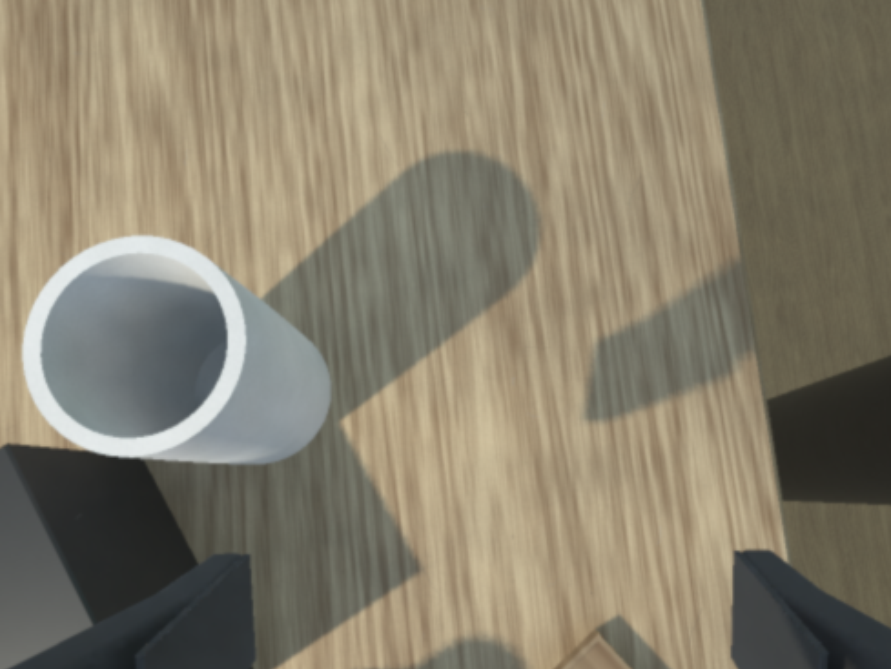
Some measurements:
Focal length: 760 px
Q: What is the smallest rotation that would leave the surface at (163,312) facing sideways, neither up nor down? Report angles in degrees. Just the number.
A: 1
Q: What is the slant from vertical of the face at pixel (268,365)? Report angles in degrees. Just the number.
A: 0
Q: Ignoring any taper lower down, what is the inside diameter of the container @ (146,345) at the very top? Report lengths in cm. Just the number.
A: 4.3
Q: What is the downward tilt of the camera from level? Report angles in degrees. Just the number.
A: 77
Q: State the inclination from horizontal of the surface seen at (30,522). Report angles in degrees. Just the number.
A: 1
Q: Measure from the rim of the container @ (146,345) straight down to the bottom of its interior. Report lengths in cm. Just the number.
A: 8.2
